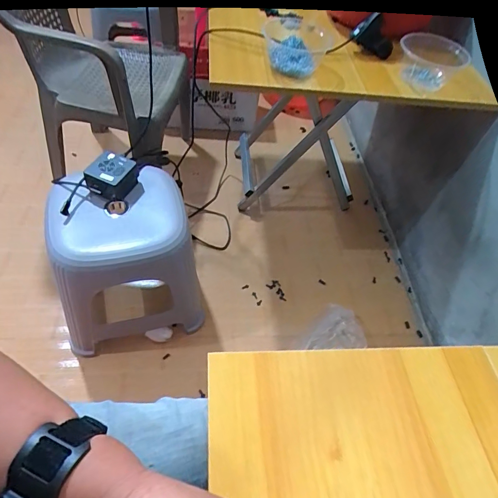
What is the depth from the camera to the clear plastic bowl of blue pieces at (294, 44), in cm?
72.8
